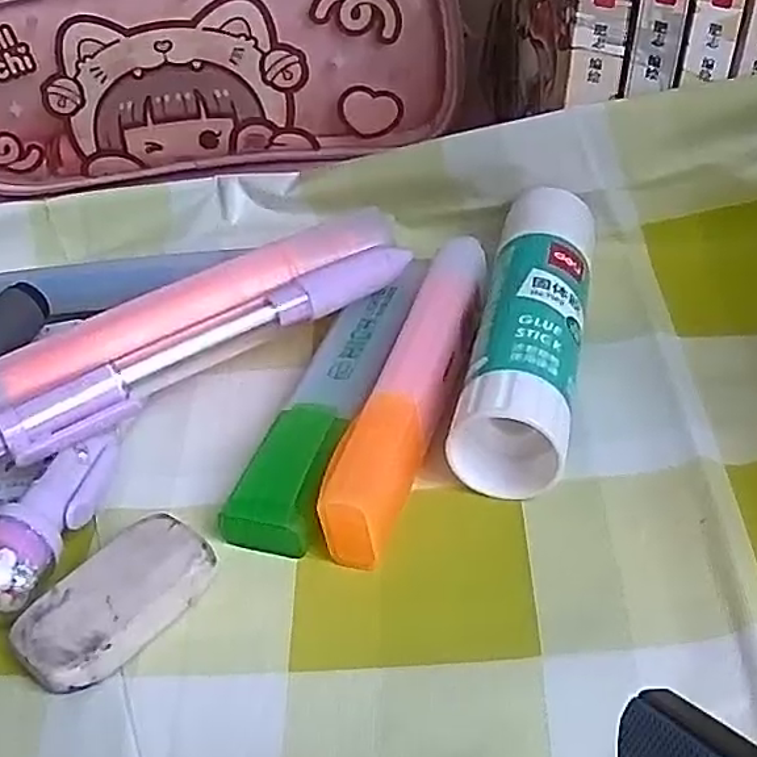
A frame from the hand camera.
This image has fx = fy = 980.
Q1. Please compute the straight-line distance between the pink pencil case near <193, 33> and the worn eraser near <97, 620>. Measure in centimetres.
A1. 24.1 cm.

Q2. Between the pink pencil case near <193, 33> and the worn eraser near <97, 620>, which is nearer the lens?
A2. The worn eraser.

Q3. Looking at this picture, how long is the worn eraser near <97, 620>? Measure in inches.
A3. 2.0 in.

